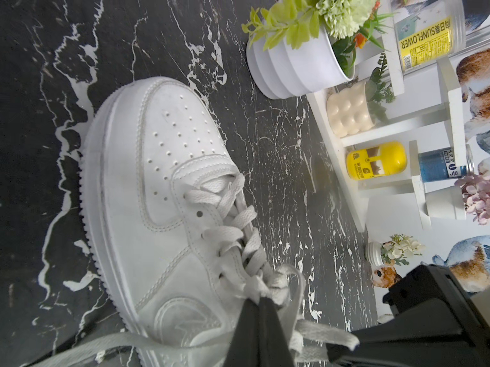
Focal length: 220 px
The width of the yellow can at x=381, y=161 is 6.5 centimeters.
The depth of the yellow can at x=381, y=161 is 49.0 centimeters.
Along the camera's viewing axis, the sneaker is 12.8 centimeters out.
